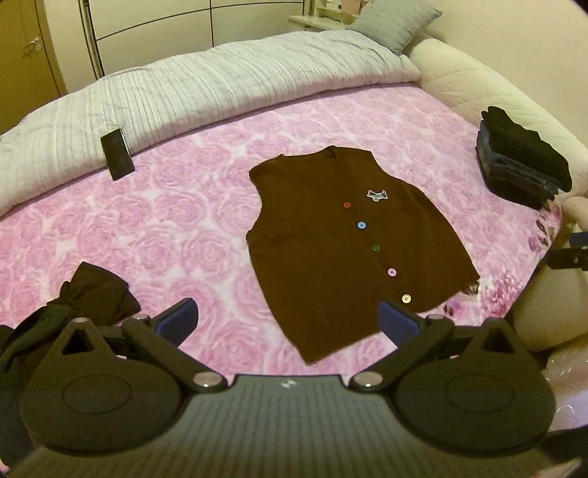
I'd like to know how much farther point (439, 48) is than point (193, 134) from where the camera is.
A: 210 millimetres B: 721 millimetres C: 389 millimetres D: 1337 millimetres
A
Which one is more distant from the lens: point (390, 206) or point (392, 368)?
A: point (390, 206) B: point (392, 368)
A
Is point (210, 355) at less than 720 millimetres from the camera?
A: No B: Yes
B
point (108, 58) further from lens than point (374, 215)
A: No B: Yes
B
Estimate how far point (392, 368) lies from point (210, 355) in the physical scene.
A: 1433 millimetres B: 788 millimetres C: 434 millimetres D: 239 millimetres
C
Length of the straight line joining point (439, 48) and point (390, 206)?
A: 2974 millimetres B: 1511 millimetres C: 2120 millimetres D: 1077 millimetres
D
